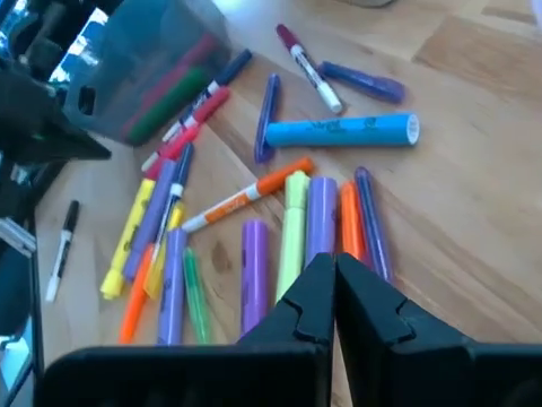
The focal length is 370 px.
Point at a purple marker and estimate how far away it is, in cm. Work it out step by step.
Pixel: (145, 233)
Edges: (126, 279), (174, 162)
Span in the image = √((174 − 126)² + (279 − 162)²) = 126 px
Real span ≈ 11.8 cm
Depth = focal length × real span ÷ span in the image = 370 × 11.8 ÷ 126 = 34.7 cm
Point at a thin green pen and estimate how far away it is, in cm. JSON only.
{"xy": [195, 295], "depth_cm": 27.7}
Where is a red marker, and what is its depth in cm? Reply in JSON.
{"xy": [286, 34], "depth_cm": 33.3}
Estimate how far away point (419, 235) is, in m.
0.20
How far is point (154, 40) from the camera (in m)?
0.34
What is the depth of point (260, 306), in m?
0.23
